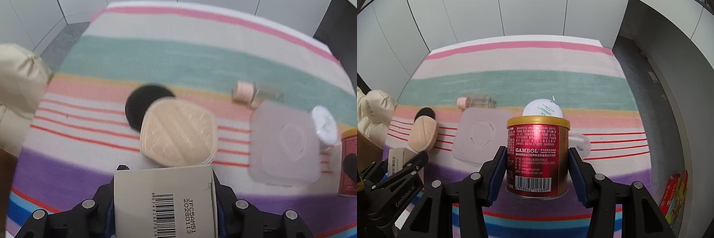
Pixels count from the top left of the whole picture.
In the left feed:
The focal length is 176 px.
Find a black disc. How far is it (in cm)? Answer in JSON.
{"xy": [142, 102], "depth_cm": 17.6}
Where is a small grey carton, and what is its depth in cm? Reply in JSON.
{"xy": [165, 215], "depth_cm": 7.3}
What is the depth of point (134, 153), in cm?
16.3
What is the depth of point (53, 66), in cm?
87.1
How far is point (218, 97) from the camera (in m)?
0.188
